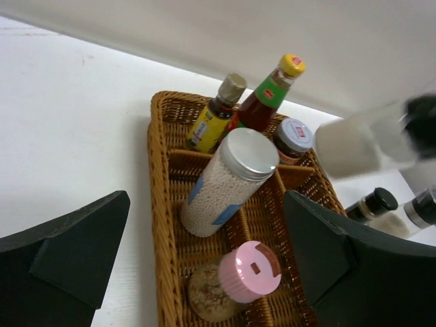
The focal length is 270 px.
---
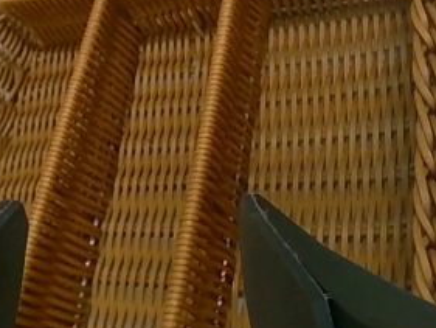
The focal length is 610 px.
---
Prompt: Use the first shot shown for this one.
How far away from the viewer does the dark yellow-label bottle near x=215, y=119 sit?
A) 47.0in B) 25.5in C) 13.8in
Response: C

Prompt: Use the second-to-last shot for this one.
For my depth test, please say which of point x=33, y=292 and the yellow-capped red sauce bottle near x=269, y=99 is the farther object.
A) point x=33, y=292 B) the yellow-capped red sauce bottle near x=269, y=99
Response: B

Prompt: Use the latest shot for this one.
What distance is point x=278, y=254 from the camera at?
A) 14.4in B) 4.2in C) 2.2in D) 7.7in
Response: B

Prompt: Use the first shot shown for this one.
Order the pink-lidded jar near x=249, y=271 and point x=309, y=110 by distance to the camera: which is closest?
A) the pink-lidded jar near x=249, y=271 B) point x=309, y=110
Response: A

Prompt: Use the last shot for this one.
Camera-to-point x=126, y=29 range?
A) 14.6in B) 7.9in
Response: A

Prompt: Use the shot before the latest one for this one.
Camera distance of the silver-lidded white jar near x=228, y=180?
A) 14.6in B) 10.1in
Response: B

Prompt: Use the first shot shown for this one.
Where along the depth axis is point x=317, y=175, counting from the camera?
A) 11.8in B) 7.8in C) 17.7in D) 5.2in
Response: C

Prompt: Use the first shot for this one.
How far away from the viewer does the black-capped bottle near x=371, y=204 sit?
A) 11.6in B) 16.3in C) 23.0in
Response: B

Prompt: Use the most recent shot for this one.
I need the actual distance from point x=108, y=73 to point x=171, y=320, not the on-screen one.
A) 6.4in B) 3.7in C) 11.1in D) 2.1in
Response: A

